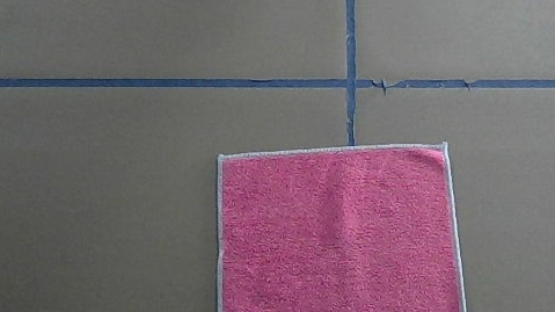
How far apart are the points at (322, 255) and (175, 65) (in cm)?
27.6
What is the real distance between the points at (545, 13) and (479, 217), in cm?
26.1
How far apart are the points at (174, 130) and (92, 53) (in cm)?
13.4
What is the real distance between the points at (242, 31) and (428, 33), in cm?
21.1
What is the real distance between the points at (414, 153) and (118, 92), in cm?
33.3
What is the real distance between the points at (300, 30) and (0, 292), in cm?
42.0
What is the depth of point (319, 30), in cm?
92.5
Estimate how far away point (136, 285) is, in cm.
81.7
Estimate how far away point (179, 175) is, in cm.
85.9
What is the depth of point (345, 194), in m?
0.85
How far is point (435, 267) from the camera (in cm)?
82.2
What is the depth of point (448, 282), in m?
0.82
